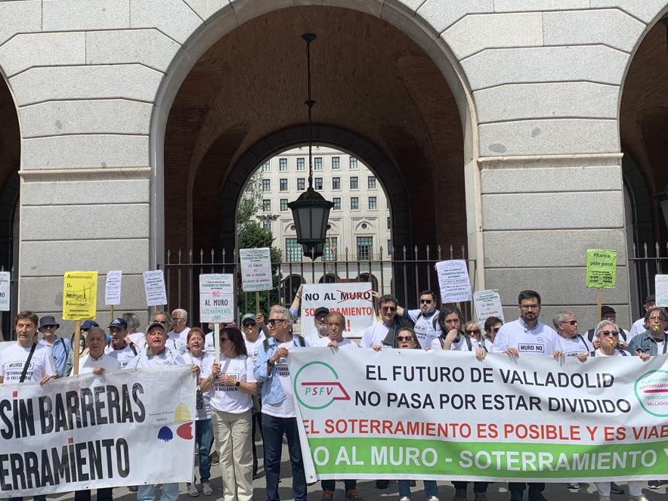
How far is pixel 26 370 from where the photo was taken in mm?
5989

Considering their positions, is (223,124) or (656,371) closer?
(656,371)

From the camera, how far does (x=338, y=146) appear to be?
20302mm

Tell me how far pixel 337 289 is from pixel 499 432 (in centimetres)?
386

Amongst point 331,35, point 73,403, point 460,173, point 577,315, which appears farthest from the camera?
point 460,173

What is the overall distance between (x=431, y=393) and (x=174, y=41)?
600 cm

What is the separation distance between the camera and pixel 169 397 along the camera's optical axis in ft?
19.6

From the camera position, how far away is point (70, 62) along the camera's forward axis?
8.93m

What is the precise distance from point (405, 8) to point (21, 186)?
5.80 m

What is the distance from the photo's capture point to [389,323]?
24.5 ft

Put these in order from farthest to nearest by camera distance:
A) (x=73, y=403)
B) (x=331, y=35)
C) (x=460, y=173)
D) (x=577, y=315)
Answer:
(x=460, y=173), (x=331, y=35), (x=577, y=315), (x=73, y=403)

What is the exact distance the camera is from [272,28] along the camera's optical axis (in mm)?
12996

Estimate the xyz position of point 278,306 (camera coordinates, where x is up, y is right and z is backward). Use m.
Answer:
(-0.55, -0.55, -6.48)

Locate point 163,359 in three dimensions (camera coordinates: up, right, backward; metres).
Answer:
(-1.07, -1.68, -6.45)

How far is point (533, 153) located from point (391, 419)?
459 centimetres

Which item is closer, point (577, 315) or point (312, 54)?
point (577, 315)

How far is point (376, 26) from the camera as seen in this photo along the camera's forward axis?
1304cm

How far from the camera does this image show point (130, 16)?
354 inches

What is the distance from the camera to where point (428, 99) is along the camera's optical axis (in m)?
15.1

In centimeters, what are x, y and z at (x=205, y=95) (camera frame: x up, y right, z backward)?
(355, -293, -1489)

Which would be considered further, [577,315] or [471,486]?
[577,315]

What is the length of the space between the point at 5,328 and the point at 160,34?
983 cm

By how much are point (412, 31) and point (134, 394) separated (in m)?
6.39
